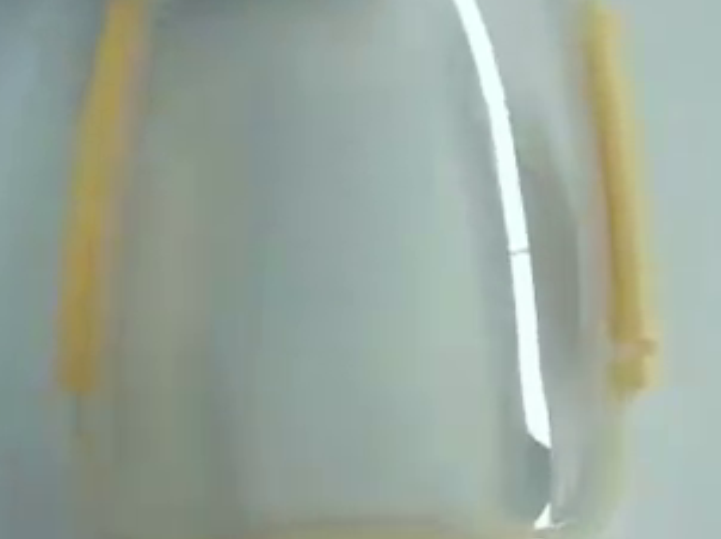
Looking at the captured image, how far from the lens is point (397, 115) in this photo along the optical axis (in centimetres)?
16.7

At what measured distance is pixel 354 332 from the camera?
0.463 ft

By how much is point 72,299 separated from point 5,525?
8.0 centimetres

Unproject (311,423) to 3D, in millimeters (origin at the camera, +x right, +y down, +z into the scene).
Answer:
(-13, 42, 133)

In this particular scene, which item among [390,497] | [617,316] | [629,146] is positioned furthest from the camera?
[629,146]

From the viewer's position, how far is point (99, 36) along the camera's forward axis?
0.183 m

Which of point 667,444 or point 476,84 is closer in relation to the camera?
point 667,444

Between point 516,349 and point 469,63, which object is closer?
point 516,349

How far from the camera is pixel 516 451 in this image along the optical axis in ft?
0.431

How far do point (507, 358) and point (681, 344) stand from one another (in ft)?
0.232

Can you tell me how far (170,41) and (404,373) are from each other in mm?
154

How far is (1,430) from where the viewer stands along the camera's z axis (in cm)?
12.9

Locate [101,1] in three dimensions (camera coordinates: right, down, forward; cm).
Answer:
(-12.0, -13.4, 19.2)

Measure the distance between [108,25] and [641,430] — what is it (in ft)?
0.856

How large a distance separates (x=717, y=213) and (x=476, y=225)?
0.112m

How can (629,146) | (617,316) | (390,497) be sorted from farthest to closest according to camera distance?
(629,146)
(617,316)
(390,497)

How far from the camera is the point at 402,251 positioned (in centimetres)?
14.9

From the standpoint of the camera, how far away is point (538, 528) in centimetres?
12.3

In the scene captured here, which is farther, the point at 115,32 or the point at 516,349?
the point at 115,32

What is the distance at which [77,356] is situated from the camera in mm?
138

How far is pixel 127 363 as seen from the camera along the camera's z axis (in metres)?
0.135

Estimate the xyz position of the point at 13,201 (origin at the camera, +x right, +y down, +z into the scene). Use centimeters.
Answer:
(-12.9, -3.1, 15.6)

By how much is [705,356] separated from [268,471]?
15.4 cm
